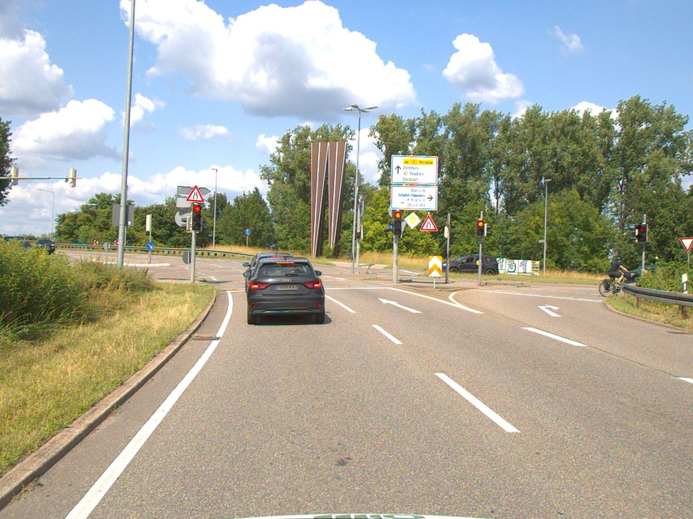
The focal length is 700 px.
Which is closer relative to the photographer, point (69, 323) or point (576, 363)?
point (576, 363)

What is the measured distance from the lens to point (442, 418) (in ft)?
22.0

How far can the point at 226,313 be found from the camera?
1782cm

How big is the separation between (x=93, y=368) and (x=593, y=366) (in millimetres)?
6782

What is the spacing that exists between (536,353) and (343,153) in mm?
63706

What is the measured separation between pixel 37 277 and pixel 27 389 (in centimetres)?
388

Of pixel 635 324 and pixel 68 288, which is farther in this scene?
pixel 635 324

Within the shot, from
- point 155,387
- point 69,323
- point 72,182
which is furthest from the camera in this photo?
point 72,182

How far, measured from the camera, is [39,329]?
9526 millimetres

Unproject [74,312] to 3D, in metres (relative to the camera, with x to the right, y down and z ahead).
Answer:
(-4.51, 0.83, 11.51)

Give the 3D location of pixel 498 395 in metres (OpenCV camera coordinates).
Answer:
(1.68, 1.44, 7.80)

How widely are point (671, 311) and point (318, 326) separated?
1138 centimetres

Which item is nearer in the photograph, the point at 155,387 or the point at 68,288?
the point at 155,387

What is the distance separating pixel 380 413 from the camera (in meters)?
6.79

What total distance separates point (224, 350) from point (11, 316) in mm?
3215

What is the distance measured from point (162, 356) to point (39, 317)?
2218mm

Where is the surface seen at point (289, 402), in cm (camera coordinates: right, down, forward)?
(-60, 142, 730)

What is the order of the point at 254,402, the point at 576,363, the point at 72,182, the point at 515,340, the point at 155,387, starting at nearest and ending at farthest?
1. the point at 254,402
2. the point at 155,387
3. the point at 576,363
4. the point at 515,340
5. the point at 72,182

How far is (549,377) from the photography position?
29.7ft

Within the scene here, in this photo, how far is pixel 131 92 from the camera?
2000 centimetres

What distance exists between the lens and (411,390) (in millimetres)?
7970

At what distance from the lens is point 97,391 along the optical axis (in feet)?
23.2

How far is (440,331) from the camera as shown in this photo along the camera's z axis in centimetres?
1409
